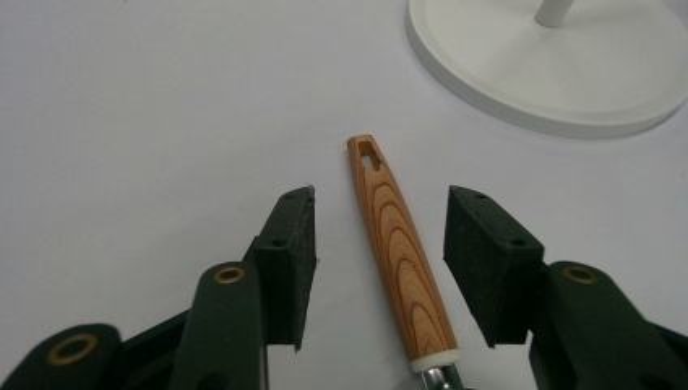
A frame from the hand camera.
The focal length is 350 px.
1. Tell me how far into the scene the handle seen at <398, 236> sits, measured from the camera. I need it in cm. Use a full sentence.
From where the picture was taken, the handle seen at <398, 236> is about 15.5 centimeters away.
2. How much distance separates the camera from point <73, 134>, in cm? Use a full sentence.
Point <73, 134> has a depth from the camera of 20.4 centimeters.
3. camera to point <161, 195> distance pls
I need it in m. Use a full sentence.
Looking through the camera, point <161, 195> is about 0.184 meters away.
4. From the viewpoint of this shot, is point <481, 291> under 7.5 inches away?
yes
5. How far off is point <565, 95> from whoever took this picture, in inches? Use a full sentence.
The range from the camera to point <565, 95> is 9.0 inches.
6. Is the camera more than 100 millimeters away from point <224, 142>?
yes
